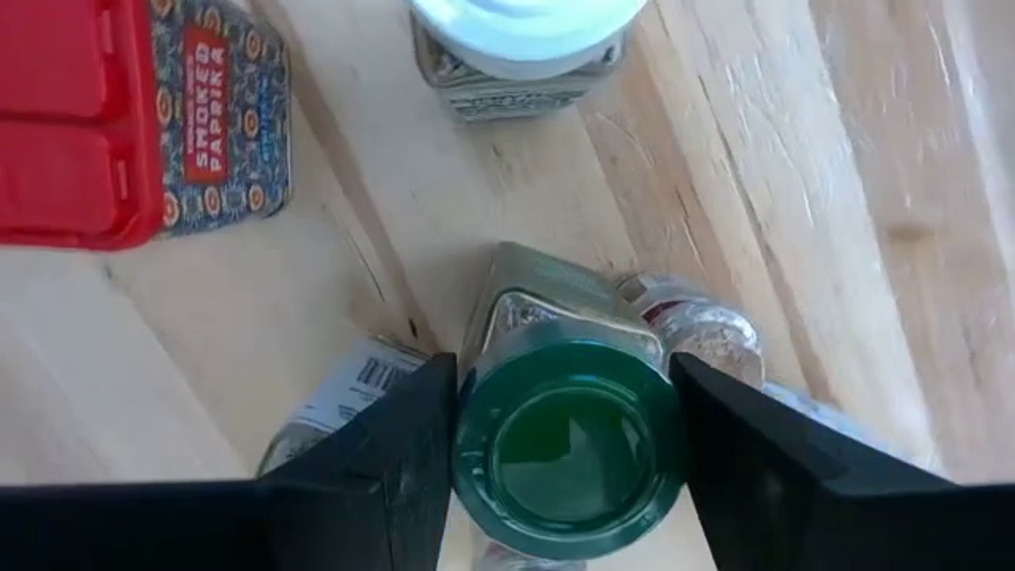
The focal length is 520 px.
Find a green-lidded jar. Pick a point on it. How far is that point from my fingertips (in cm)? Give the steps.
Where the fingertips would meet: at (563, 375), depth: about 10.9 cm
Green-lidded jar: at (568, 452), depth: about 9.0 cm
Forward = object depth - fingertip depth = 9.0 - 10.9 = -1.9 cm
Right of the fingertips: about -0.1 cm
Down from the fingertips: about 1.0 cm
Total distance = sqrt(forward^2 + right^2 + down^2) = sqrt((-1.9)^2 + (-0.1)^2 + 1.0^2) = 2.1 cm
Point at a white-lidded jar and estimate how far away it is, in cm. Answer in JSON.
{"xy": [527, 40], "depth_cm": 7.6}
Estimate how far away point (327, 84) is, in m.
0.177
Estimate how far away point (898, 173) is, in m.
0.193
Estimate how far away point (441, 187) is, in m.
0.187
